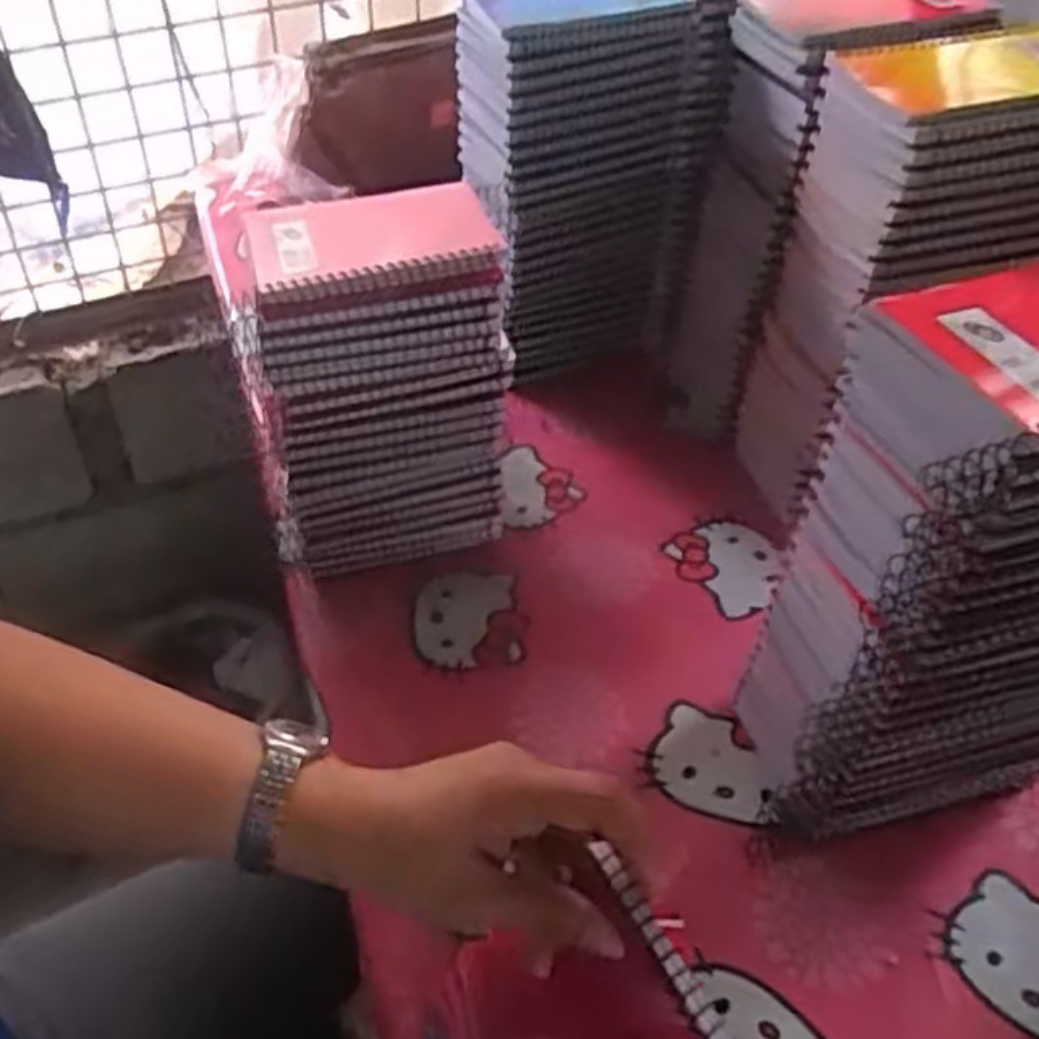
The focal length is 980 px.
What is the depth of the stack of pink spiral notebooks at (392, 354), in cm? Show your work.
Edge pixels: (377, 194), (375, 566)
Physical span ≈ 22.9 cm
Span in the image = sqrt((377 - 375)^2 + (566 - 194)^2) = 372 px
Depth = focal length * physical span / span in the image = 980 * 22.9 / 372 = 60.3 cm
